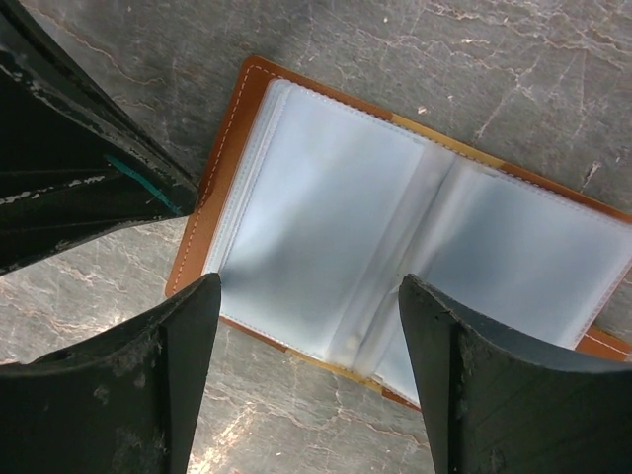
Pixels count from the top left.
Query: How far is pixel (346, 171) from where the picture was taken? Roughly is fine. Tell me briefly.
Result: Depth: 0.15 m.
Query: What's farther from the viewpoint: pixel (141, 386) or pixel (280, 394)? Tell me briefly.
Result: Probably pixel (280, 394).
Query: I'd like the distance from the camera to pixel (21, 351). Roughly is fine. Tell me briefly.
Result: Estimated at 0.18 m.
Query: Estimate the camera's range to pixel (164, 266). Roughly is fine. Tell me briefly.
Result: About 0.17 m.
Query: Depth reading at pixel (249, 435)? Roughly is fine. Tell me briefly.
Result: Roughly 0.18 m from the viewpoint.
